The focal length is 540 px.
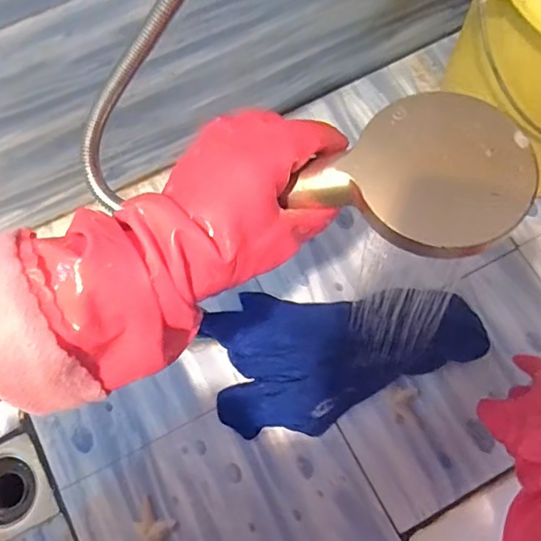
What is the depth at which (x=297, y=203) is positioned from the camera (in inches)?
13.35

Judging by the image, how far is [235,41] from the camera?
56.5 cm

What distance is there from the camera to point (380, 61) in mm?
756

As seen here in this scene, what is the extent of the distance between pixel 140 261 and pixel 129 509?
1.282 ft

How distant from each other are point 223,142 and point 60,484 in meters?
0.443

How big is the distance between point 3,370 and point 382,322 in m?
0.431

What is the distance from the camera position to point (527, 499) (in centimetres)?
40.3

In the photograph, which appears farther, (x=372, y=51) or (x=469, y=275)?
(x=372, y=51)

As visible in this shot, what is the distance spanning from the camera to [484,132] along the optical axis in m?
0.330

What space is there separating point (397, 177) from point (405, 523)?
1.333ft

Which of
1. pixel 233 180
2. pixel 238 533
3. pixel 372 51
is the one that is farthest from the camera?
pixel 372 51

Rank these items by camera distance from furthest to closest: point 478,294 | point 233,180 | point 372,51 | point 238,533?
point 372,51 > point 478,294 > point 238,533 > point 233,180

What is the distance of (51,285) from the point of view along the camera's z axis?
0.262 metres

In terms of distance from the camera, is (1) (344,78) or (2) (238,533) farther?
(1) (344,78)

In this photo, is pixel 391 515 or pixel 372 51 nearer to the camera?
pixel 391 515

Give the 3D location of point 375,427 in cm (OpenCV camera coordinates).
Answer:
(11.6, 17.4, 59.6)

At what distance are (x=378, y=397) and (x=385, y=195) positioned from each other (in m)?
0.350

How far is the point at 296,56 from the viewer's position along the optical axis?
0.647 metres

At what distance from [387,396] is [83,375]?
1.324ft

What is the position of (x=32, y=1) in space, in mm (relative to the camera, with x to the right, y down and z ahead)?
(-185, -209, 422)

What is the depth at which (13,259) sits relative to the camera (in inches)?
10.15

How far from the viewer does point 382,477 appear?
579 mm

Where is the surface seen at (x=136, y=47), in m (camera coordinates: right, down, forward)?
(-0.086, -0.143, 0.349)
